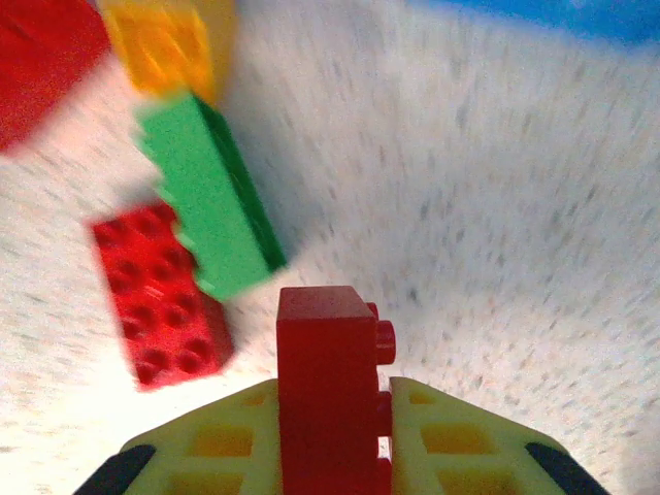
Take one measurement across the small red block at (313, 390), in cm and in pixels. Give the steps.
True span ≈ 1.9 cm
Endpoints: (278, 390), (377, 390)
Apparent span = 377 - 278 = 99 px
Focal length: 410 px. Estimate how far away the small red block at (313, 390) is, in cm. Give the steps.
Distance from the camera = focal length · true span / apparent span = 410 · 1.9 / 99 = 7.9 cm
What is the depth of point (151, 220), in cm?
13.6
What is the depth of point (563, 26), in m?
0.119
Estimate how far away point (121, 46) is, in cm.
13.1
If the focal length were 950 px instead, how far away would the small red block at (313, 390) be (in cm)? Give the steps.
Distance from the camera = focal length · true span / apparent span = 950 · 1.9 / 99 = 18.2 cm
